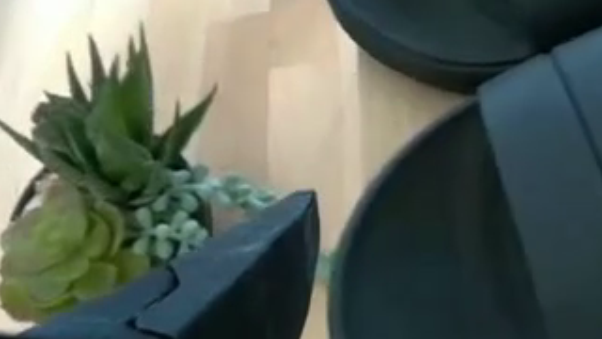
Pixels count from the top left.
Is it pixel 574,74 or pixel 2,272 that's closer to the camera? Return JSON. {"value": "pixel 574,74"}
depth check: pixel 307,70 beyond pixel 290,260? Return JSON. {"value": true}
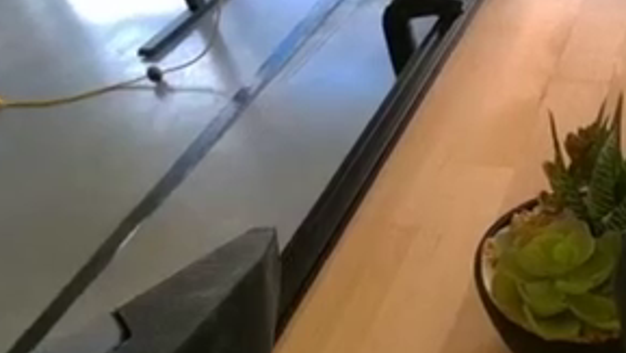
Is it pixel 356,230 or pixel 16,215 that's closer to the camera? Return JSON. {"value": "pixel 356,230"}
depth check: pixel 102,176 beyond pixel 358,269? Return JSON. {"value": true}
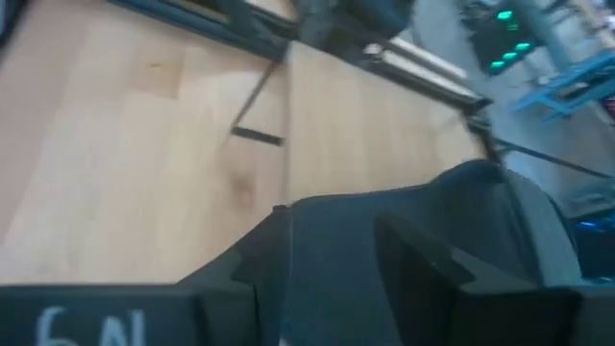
Is it pixel 161,80 or pixel 534,24 that's closer to the camera? Return JSON. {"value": "pixel 161,80"}
depth check: pixel 161,144 beyond pixel 393,218? Return JSON. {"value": true}
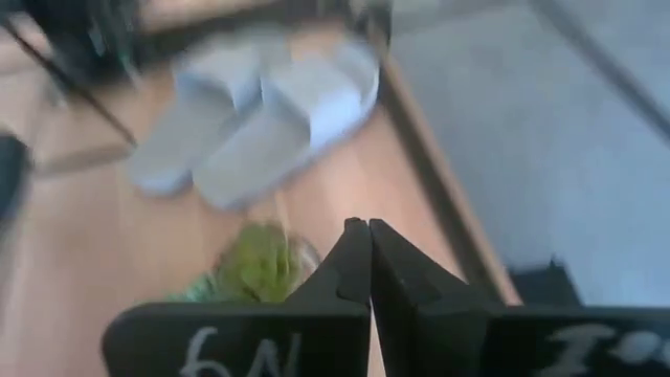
Is it pixel 79,113 or pixel 419,68 that's closer to the camera? Return JSON. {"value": "pixel 79,113"}
depth check: pixel 592,335 beyond pixel 324,39? Return JSON. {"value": false}
